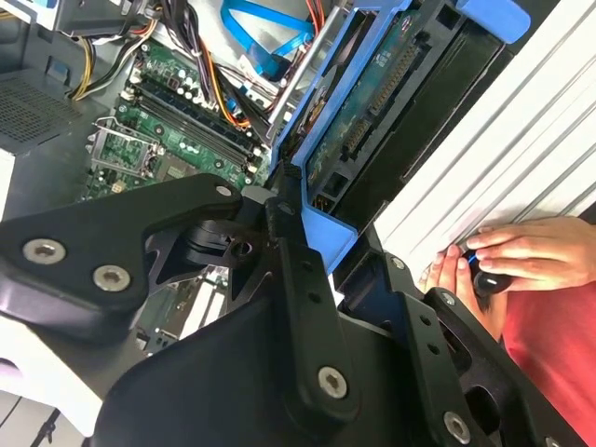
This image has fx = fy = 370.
Any idea how far the point at (476, 345) is from the point at (14, 335)? Use millimetres. Number only.
=> 107
Tell me the distance from the camera to the point at (14, 335). Use millimetres. Number only.
=> 61
How much greater is the camera distance to the point at (553, 243) than to the point at (413, 357)? Use millimetres. Number only.
=> 329
which is nearer, the point at (506, 51) or the point at (433, 219)
=> point at (506, 51)
